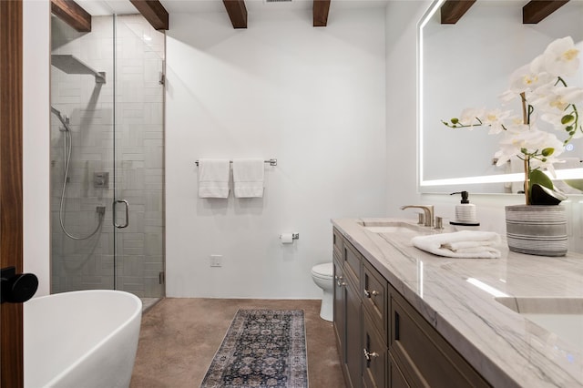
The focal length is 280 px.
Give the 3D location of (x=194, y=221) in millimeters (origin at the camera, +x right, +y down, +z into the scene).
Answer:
(-925, 265, 2627)

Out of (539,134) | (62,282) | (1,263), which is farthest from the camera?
(62,282)

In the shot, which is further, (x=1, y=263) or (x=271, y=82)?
(x=271, y=82)

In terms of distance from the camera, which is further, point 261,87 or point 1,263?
point 261,87

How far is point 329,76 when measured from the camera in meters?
2.59

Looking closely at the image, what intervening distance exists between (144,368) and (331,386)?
1088 millimetres

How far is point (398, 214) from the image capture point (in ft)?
7.60

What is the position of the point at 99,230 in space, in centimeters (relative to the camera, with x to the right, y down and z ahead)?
(-139, 27, 200)

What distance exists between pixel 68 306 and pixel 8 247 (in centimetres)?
87

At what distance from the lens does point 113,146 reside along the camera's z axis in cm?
211

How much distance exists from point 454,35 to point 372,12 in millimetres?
1367

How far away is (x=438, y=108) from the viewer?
1.68 m

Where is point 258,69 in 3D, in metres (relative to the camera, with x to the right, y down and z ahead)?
(-0.31, -1.17, 2.60)

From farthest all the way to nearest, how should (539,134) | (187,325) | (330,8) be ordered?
1. (330,8)
2. (187,325)
3. (539,134)

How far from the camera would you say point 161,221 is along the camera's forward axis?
2.60m

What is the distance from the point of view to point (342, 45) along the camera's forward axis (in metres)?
2.58

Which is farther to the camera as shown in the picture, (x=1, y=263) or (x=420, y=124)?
(x=420, y=124)

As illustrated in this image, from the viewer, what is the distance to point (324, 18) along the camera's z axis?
2467 mm

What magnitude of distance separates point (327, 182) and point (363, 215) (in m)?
0.45

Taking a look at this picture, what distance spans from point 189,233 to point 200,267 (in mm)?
340

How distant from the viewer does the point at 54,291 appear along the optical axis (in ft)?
5.40

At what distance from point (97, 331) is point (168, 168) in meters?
1.70

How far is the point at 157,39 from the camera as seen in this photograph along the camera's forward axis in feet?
8.57
